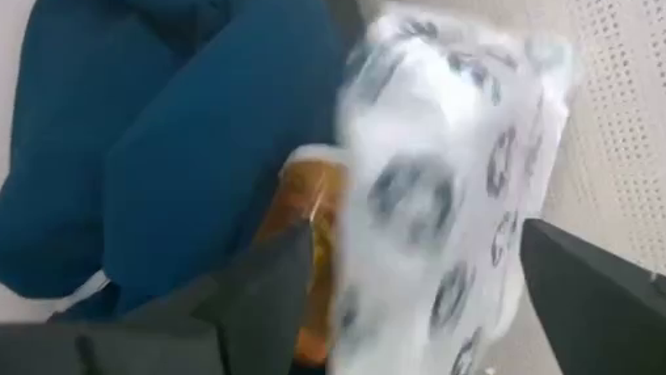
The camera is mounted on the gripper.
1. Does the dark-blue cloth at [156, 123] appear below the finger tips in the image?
no
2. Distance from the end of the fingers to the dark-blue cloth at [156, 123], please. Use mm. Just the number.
85
